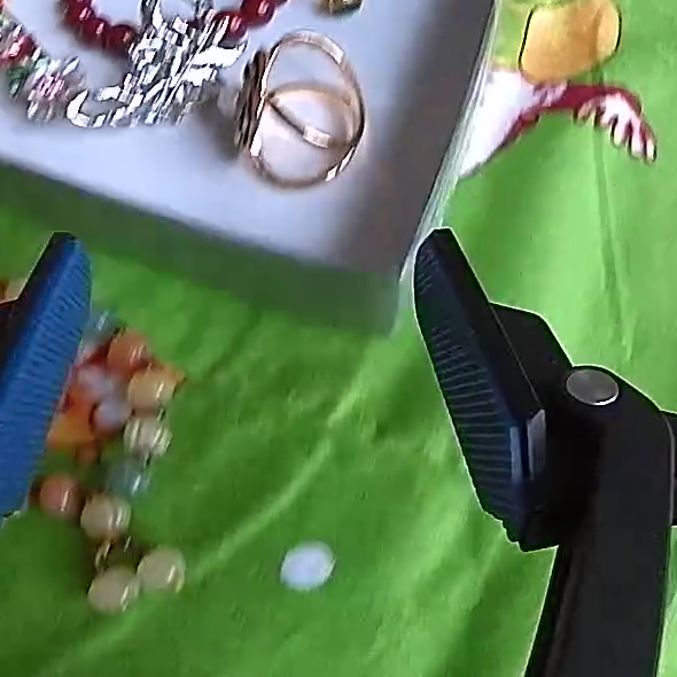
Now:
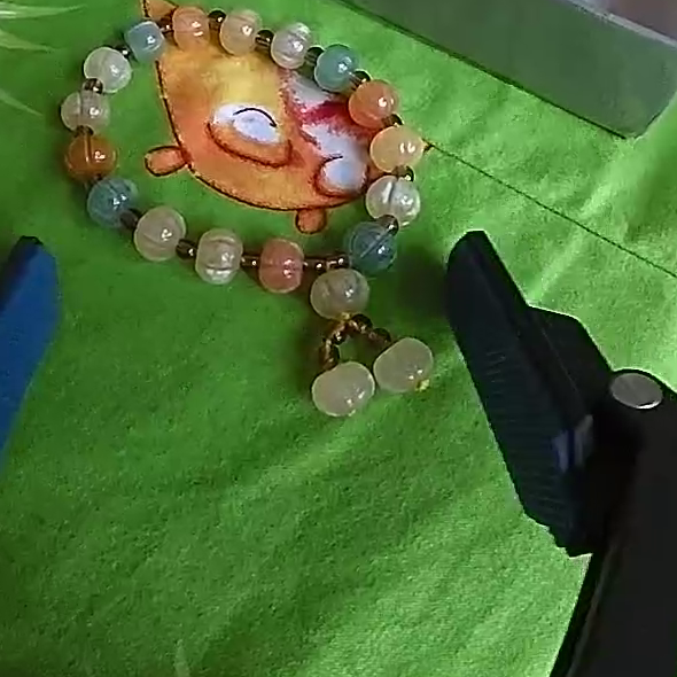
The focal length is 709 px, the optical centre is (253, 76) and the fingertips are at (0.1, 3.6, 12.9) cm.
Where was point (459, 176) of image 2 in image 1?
[213, 401]
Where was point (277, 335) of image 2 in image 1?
[62, 551]
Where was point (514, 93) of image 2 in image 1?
[268, 313]
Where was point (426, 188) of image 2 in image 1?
[180, 419]
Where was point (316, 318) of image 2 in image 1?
[87, 538]
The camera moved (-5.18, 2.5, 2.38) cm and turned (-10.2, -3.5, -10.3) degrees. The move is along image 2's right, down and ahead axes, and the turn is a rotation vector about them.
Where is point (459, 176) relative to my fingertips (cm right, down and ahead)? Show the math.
Match in image 1: (213, 401)
Lens distortion: noticeable, but triangulation still works here
With the camera's turn undone = (213, 401) rotated by (10.2, 3.5, 10.3) degrees = (214, 251)
Shift in x = 214 − 459 = -245 px
Pixels from centre = 214 − 253 = -39 px
Depth = (focal length × move right − pixels from centre × move ahead) ÷ shift = (709 × (-5.18) − (-39) × 2.38) ÷ (-245) = (-3672.62 − (-92.82)) ÷ (-245) = -3579.8 ÷ (-245) = 14.6 cm
Right of the camera ≈ 4.4 cm
Down from the camera ≈ 2.1 cm
Offset = (right, down, depth) − fingertips = (4.4, 2.1, 14.6) − (0.1, 3.6, 12.9) = (4.3, -1.5, 1.7) cm
Would closing now pinch that exact spot? no
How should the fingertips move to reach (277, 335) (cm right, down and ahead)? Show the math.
Match in image 1: (62, 551)
Lens distortion: too large to triangulate
Depth ≈ 11.8 cm
Right of the camera ≈ 0.4 cm
Down from the camera ≈ 4.5 cm
Offset = (right, down, depth) − fingertips = (0.4, 4.5, 11.8) − (0.1, 3.6, 12.9) = (0.3, 0.9, -1.1) cm
Would closing now pinch that exact spot? yes
